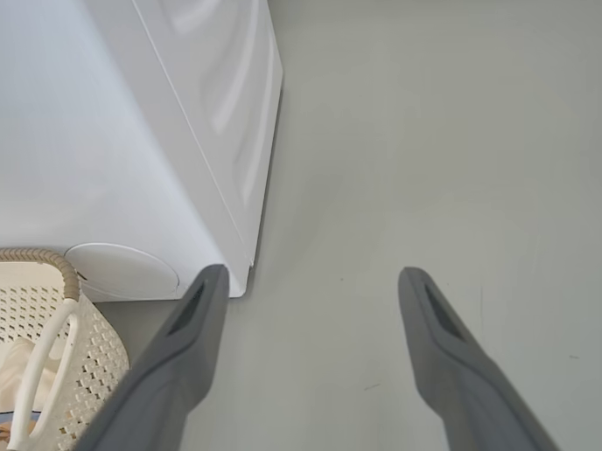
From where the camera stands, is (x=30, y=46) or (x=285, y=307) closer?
(x=30, y=46)

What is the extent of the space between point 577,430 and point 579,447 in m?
0.012

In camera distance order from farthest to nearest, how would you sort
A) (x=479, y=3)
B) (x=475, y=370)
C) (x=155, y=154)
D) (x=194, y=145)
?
(x=479, y=3), (x=194, y=145), (x=155, y=154), (x=475, y=370)

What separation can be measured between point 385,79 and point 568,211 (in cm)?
30.0

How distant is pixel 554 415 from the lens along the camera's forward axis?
321mm

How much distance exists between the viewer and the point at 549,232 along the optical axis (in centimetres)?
40.9

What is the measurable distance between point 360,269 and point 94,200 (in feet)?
0.820

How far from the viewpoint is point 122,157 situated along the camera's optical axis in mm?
272

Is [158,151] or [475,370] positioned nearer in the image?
[475,370]

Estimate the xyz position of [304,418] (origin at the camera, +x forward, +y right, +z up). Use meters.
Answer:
(0.358, 0.003, -0.159)

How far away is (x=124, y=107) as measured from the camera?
0.785 ft

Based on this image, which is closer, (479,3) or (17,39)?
(17,39)

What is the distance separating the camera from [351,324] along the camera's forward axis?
0.398m

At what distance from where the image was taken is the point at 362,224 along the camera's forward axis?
0.461m

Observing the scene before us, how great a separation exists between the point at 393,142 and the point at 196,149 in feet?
0.927

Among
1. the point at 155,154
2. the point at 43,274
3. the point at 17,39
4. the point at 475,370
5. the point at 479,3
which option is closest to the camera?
the point at 475,370

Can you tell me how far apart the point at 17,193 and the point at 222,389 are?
0.233m

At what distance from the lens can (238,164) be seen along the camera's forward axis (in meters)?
0.413

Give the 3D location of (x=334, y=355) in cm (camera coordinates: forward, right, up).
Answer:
(38.4, 3.0, -11.5)

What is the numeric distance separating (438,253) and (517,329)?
9.6 cm

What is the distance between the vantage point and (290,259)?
45.4 centimetres

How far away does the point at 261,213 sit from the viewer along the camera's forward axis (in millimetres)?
498

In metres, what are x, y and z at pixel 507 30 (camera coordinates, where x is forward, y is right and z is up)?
(0.615, 0.304, 0.288)
